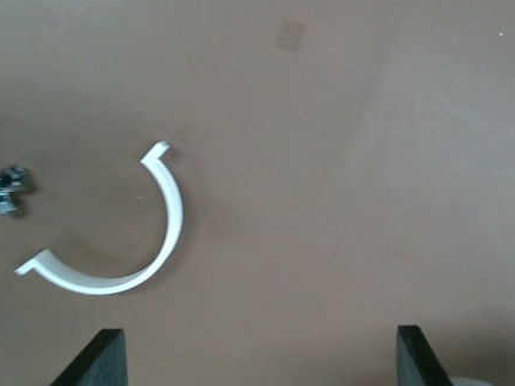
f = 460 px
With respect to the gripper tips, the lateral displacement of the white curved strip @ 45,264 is 9.4 inches left.
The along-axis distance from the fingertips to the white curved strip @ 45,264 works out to 11.4 inches.
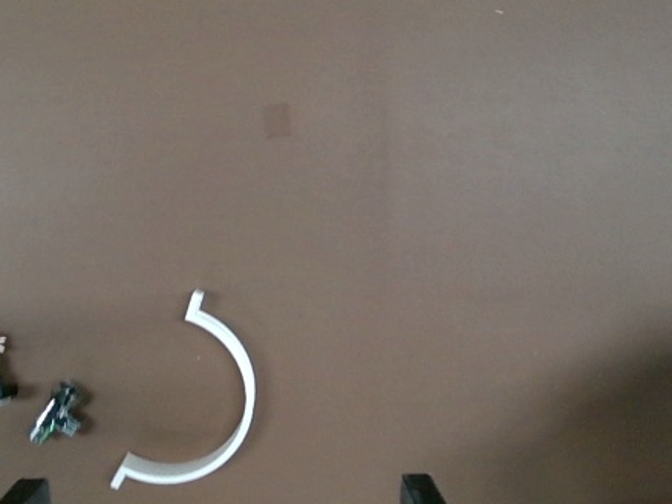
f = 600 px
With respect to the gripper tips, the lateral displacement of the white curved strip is 4.1 inches left.
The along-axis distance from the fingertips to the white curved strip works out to 14.2 inches.
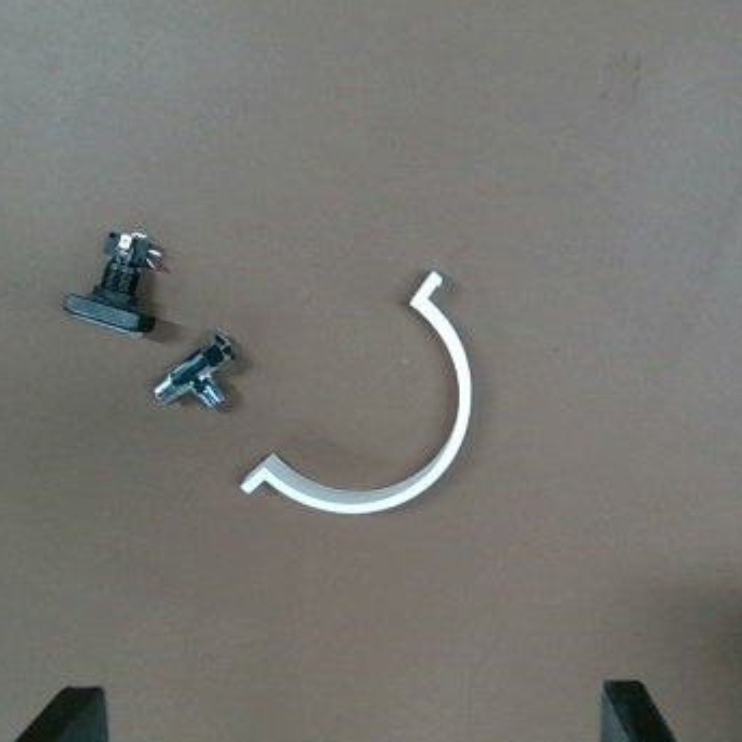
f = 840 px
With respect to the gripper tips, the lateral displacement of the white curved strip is 3.3 inches left.
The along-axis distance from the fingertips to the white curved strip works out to 15.5 inches.
